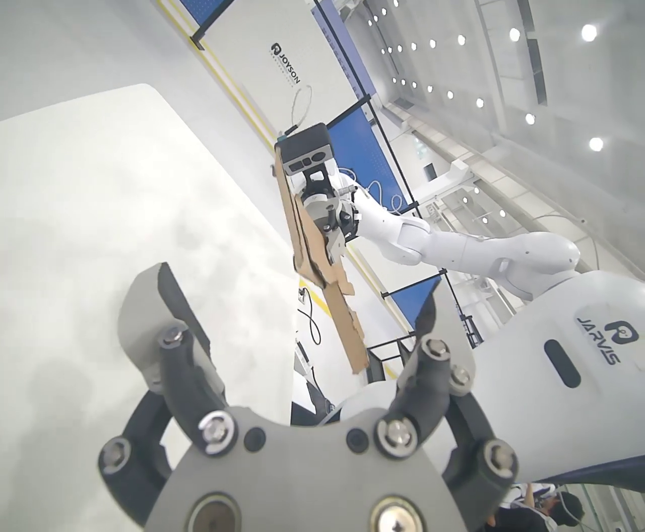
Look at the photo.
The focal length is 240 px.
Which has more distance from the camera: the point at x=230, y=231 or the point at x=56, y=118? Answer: point at x=230, y=231
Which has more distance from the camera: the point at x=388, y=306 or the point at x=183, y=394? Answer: point at x=388, y=306
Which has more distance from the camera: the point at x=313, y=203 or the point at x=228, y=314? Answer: point at x=228, y=314
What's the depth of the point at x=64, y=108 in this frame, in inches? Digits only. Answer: 12.1
